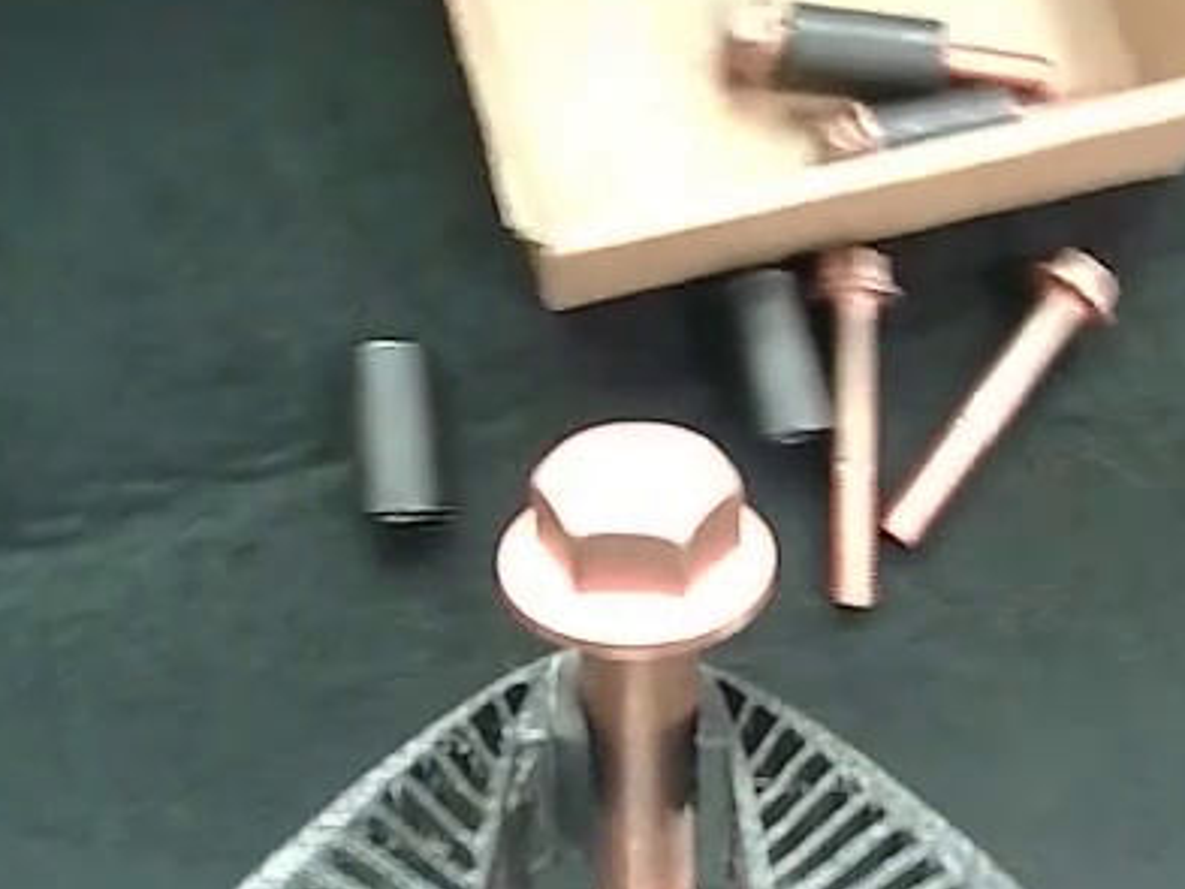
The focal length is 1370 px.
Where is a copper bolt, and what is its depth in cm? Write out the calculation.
Position in the image: (1077, 293)
Endpoints: (891, 504), (1099, 265)
Size in pixels = √((1099 − 891)² + (504 − 265)²) = 317 px
True size ≈ 7.2 cm
Depth = focal length × true size ÷ size in pixels = 1370 × 7.2 ÷ 317 = 31.1 cm
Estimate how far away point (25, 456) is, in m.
0.275
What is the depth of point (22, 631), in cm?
26.8
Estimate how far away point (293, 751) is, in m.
0.271
